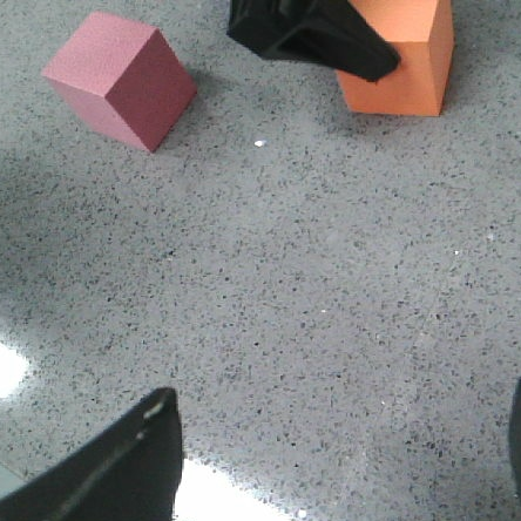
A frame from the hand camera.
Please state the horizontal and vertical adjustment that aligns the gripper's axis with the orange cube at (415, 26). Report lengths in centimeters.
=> 3.5 cm to the right, 8.3 cm up.
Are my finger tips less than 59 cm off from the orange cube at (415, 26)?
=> Yes.
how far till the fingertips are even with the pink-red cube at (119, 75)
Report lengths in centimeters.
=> 28.0 cm.
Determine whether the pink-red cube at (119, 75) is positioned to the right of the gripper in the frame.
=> No.
